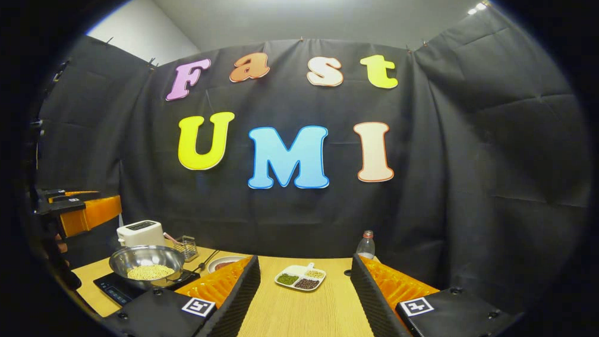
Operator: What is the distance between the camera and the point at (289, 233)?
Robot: 79.7 centimeters.
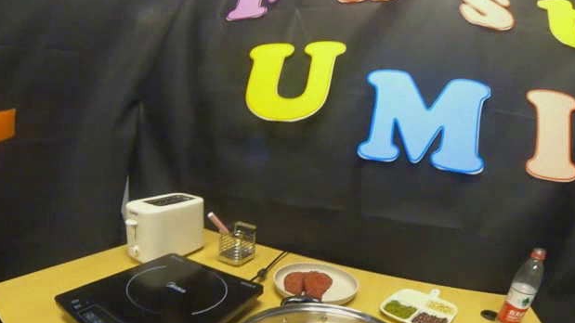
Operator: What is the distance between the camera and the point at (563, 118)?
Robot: 58.9 centimeters.
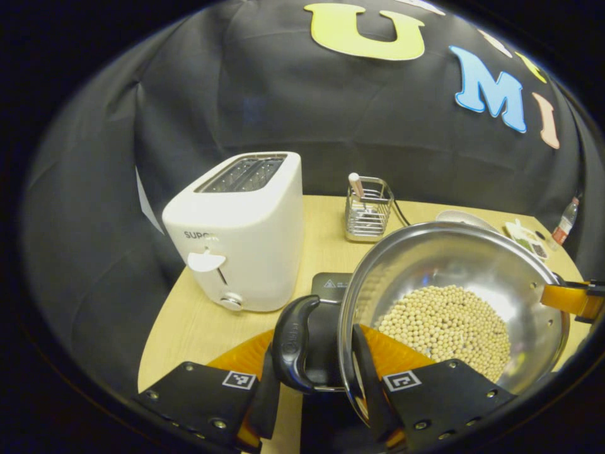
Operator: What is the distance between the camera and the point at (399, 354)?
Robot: 8.1 centimeters.
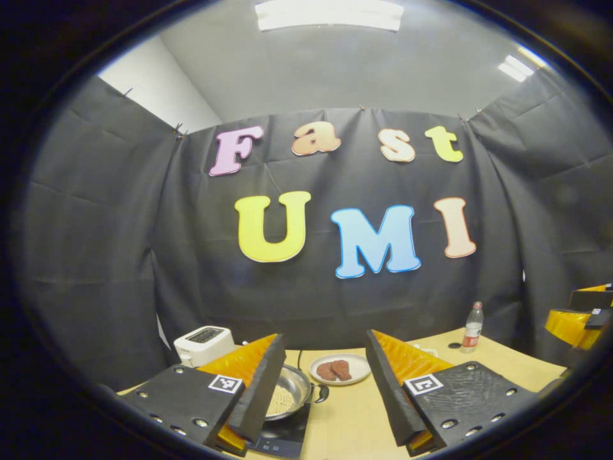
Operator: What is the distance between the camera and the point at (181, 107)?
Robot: 146.4 centimeters.
